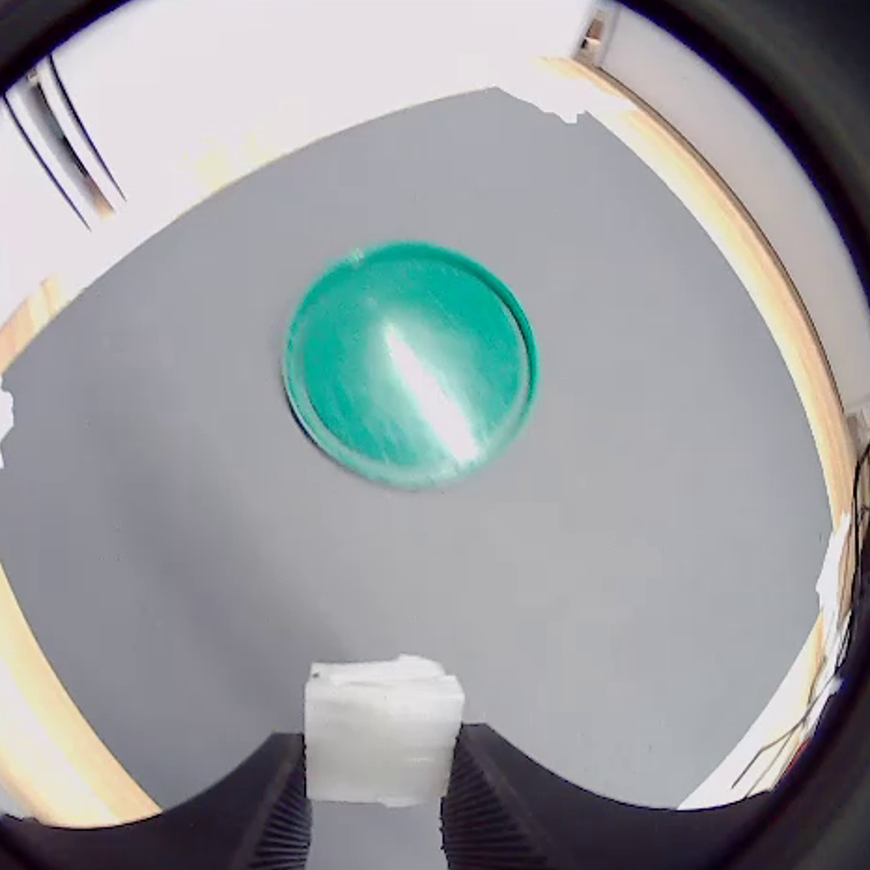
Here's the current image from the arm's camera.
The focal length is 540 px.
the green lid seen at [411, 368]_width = 0.086 metres.
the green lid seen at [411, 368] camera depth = 0.177 metres.
